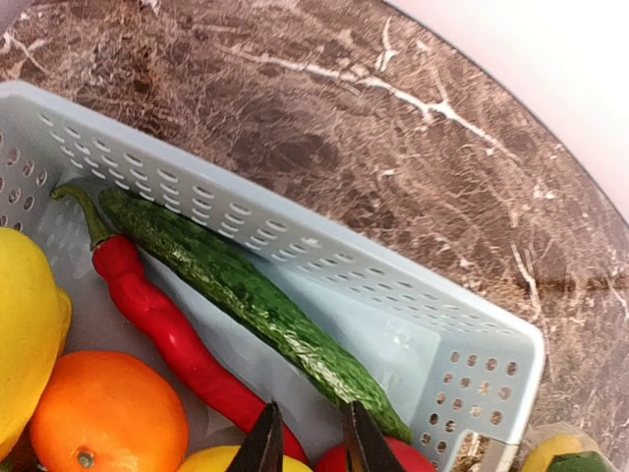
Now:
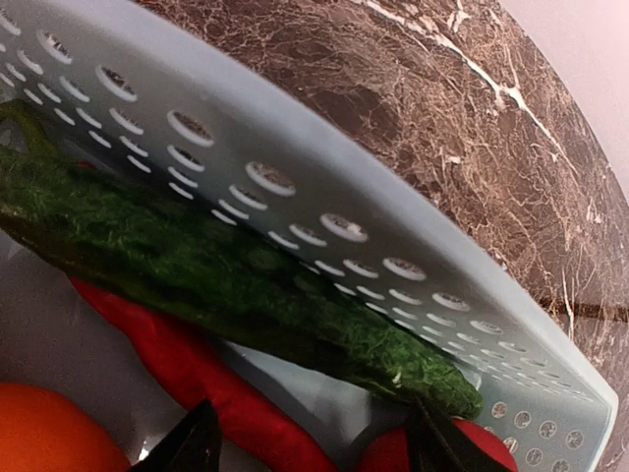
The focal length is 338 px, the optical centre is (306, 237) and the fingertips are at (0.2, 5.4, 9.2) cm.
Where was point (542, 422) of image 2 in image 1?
[486, 359]
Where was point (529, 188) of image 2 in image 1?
[463, 181]
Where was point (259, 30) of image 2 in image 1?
[233, 107]
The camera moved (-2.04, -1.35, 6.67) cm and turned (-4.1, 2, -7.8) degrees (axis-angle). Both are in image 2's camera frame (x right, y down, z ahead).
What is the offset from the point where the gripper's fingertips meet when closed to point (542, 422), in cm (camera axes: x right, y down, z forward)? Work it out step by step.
In image 1: (486, 359)
Lens distortion: too large to triangulate
Depth by eye ~ 11.2 cm
Right of the camera ~ 10.8 cm
Down from the camera ~ 8.5 cm
Offset = (right, down, depth) - fingertips = (10.8, 8.5, 11.2) - (0.2, 5.4, 9.2) = (10.6, 3.1, 2.0) cm
If I closed now, would that point be between the fingertips? no
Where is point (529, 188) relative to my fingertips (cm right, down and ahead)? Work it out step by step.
In image 1: (463, 181)
Lens distortion: too large to triangulate
Depth by eye ~ 18.7 cm
Right of the camera ~ 14.7 cm
Down from the camera ~ -3.2 cm
Offset = (right, down, depth) - fingertips = (14.7, -3.2, 18.7) - (0.2, 5.4, 9.2) = (14.5, -8.6, 9.5) cm
If I closed now, would that point be between the fingertips? no
